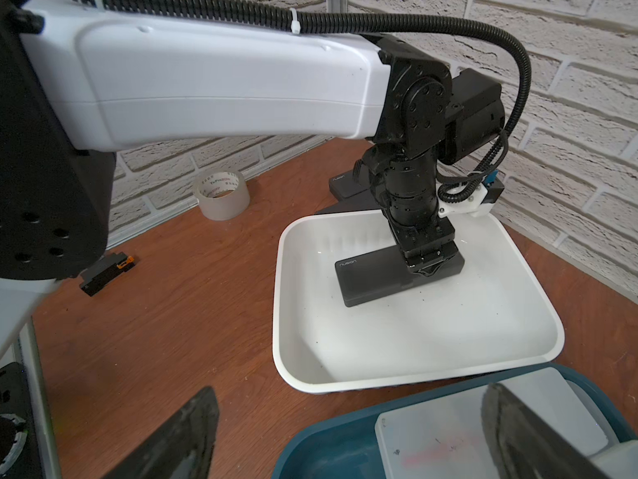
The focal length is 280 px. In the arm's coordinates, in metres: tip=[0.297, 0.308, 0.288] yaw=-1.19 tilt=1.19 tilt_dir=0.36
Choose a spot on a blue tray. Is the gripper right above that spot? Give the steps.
Blue tray: pixel (327, 454)
Where the gripper would land: (343, 475)
Offset right in the picture ≈ -0.019 m
Offset up in the picture ≈ 0.017 m
Picture right, in the arm's axes = (cos(yaw), sin(yaw)) = (cos(-1.19), sin(-1.19)) = (0.372, -0.928)
Picture up, in the arm's axes = (-sin(yaw), cos(yaw)) = (0.928, 0.372)
Move = offset right · picture right + offset up · picture up = -0.019 · (0.372, -0.928) + 0.017 · (0.928, 0.372) = (0.009, 0.024) m
Goal = tip + move = (0.297, 0.308) + (0.009, 0.024) = (0.306, 0.332) m
Length of the move = √(0.009² + 0.024²) = 0.026 m
Lined up (within 0.02 m)? 0.026 ≥ 0.02, so no
